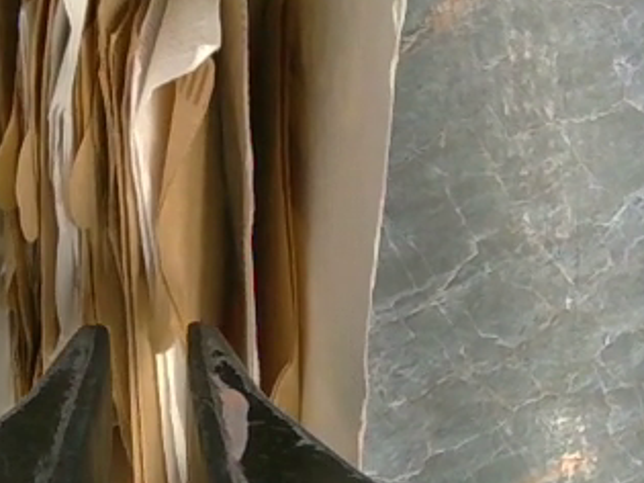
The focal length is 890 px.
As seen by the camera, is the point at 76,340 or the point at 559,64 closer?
the point at 76,340

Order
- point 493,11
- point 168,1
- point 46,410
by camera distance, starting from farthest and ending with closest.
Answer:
point 493,11 → point 168,1 → point 46,410

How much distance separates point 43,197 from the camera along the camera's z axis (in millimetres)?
139

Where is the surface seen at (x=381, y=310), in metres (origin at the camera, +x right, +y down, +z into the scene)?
(0.017, 0.021, 0.287)

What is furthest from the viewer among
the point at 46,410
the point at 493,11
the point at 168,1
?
the point at 493,11

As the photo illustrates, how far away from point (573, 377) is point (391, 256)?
7.8cm

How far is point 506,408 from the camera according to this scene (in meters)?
0.31

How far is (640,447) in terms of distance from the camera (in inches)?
12.88

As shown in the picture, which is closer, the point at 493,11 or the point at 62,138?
the point at 62,138

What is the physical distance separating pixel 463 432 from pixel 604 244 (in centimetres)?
7.8

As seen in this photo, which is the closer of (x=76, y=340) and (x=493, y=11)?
(x=76, y=340)

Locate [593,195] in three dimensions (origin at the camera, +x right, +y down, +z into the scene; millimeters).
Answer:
(79, -14, 282)

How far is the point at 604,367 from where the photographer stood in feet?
1.02

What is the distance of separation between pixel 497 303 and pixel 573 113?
63 millimetres

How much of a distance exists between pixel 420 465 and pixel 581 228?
0.10 meters

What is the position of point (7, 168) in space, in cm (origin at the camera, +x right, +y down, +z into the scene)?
(-5.1, -1.2, 13.8)

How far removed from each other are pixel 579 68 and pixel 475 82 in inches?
1.14

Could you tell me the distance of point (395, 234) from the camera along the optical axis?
276 mm

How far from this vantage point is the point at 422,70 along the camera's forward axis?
0.837 feet

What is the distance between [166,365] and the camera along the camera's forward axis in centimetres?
14.9

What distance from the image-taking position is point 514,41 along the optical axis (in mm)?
257

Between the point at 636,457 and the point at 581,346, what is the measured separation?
5.3 cm

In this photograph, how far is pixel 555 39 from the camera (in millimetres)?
258
